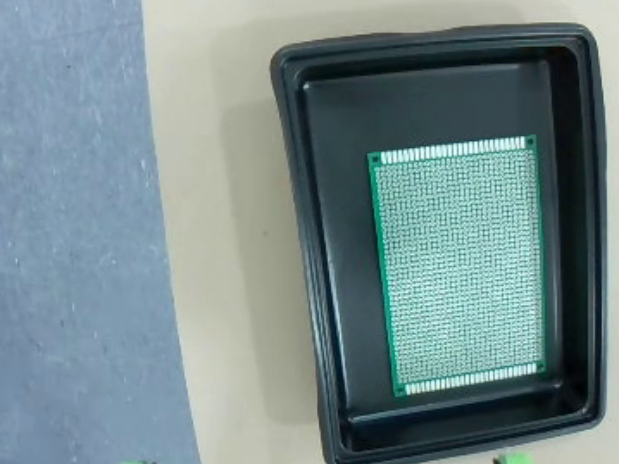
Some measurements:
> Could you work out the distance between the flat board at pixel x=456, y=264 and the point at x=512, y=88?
Roughly 9 cm.
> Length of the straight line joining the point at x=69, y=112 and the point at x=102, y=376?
Roughly 54 cm.
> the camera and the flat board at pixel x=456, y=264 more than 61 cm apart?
Nope.
